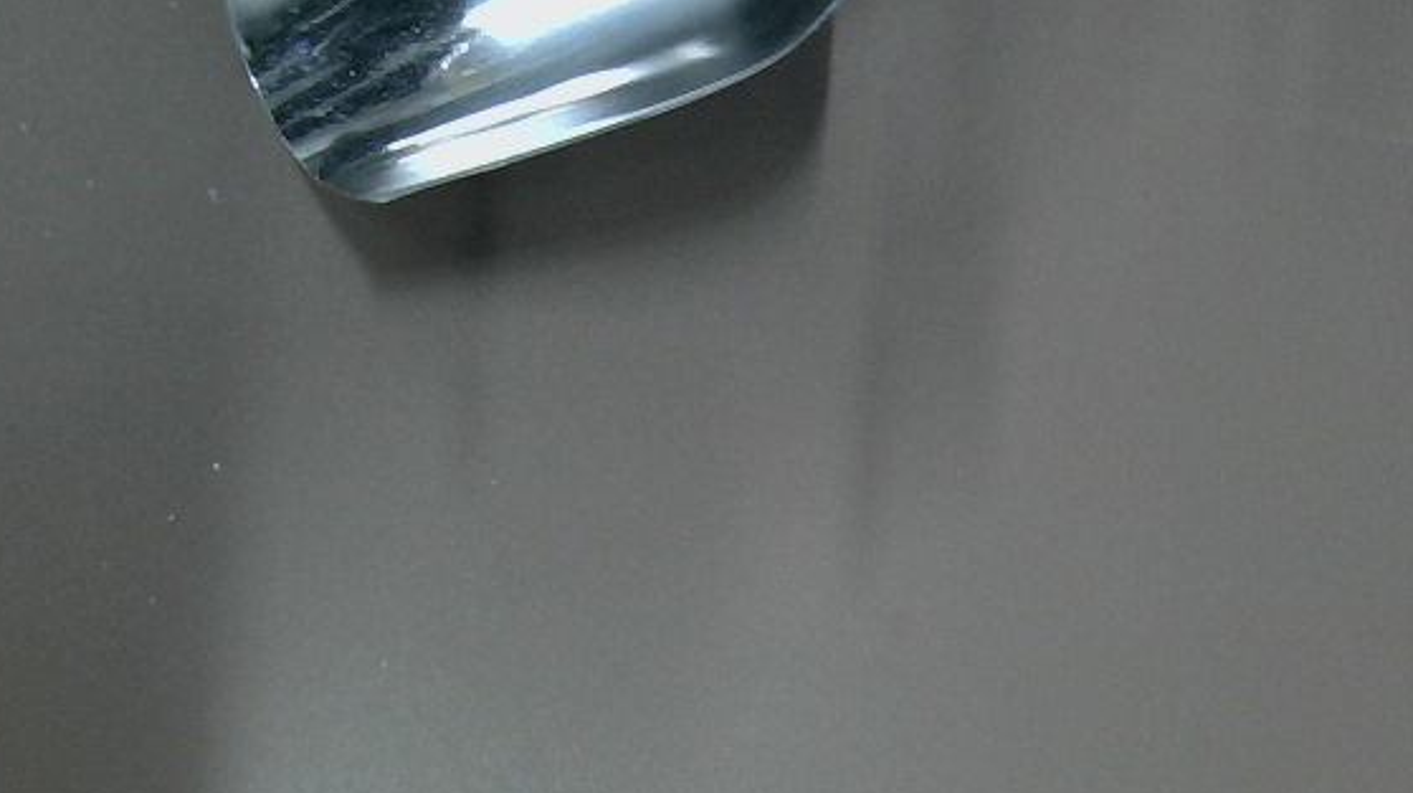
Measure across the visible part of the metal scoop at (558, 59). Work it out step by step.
Real size ≈ 11.9 cm
Edge pixels: (246, 59), (776, 59)
Size in the image = 776 - 246 = 530 px
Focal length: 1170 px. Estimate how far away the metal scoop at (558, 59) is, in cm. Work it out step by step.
Depth = focal length * real size / size in the image = 1170 * 11.9 / 530 = 26.3 cm
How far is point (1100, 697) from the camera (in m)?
0.307
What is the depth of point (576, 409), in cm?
28.6
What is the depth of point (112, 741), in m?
0.282
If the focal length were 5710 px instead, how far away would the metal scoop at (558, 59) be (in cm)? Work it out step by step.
Depth = focal length * real size / size in the image = 5710 * 11.9 / 530 = 128.2 cm
